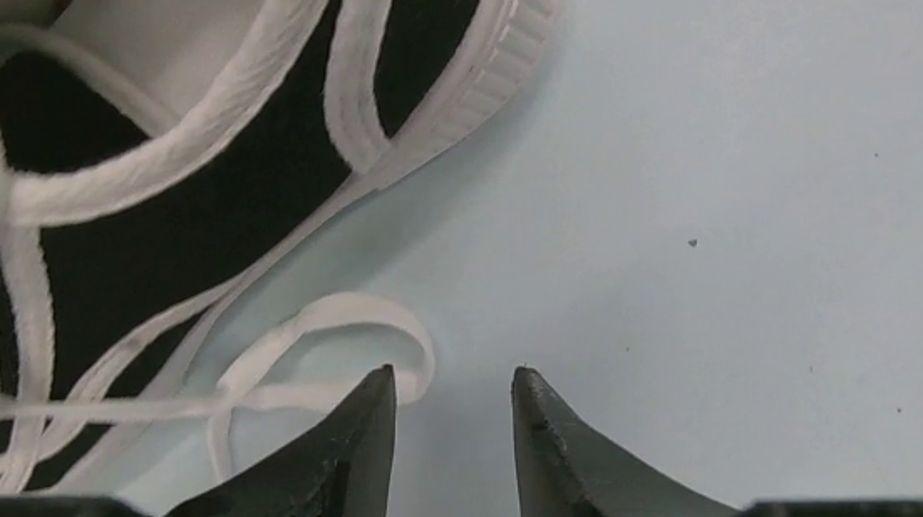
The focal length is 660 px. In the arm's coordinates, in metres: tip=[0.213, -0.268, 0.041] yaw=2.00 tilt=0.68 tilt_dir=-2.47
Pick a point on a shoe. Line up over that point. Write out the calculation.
Shoe: at (190, 81)
Where the gripper would land: (475, 350)
Offset right in the image ≈ -0.055 m
Offset up in the image ≈ 0.067 m
Image right, in the arm's axes = (cos(yaw), sin(yaw)) = (cos(2.00), sin(2.00)) = (-0.416, 0.909)
Image up, in the arm's axes = (-sin(yaw), cos(yaw)) = (-0.909, -0.416)
Move = offset right × image right + offset up × image up = -0.055 × (-0.416, 0.909) + 0.067 × (-0.909, -0.416) = (-0.038, -0.078) m
New position = tip + move = (0.213, -0.268) + (-0.038, -0.078) = (0.175, -0.346) m
Distance to move = √((-0.038)² + (-0.078)²) = 0.087 m
Lined up before moving (within 0.02 m)? 0.087 ≥ 0.02, so no
